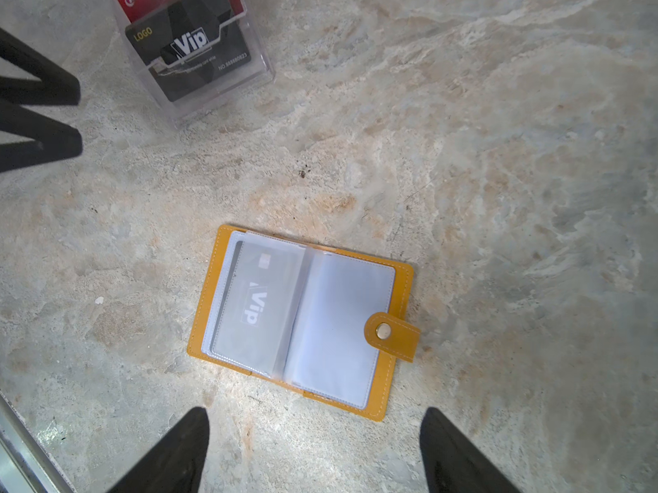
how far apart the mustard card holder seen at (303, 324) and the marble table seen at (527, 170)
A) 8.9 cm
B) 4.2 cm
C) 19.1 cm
C
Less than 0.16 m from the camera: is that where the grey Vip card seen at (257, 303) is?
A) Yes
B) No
B
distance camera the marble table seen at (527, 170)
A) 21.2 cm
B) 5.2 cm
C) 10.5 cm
A
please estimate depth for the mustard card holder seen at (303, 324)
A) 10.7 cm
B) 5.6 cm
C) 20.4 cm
C
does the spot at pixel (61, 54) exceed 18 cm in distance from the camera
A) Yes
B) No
A
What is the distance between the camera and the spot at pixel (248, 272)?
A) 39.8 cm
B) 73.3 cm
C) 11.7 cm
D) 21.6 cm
D
